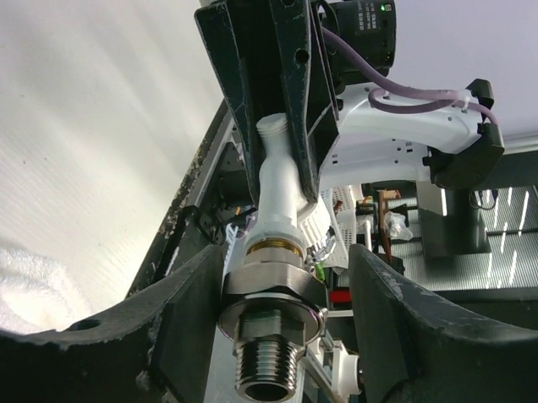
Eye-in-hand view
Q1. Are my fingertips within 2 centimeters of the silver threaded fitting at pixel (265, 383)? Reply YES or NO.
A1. NO.

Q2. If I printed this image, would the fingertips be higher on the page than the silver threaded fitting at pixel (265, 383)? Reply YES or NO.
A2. YES.

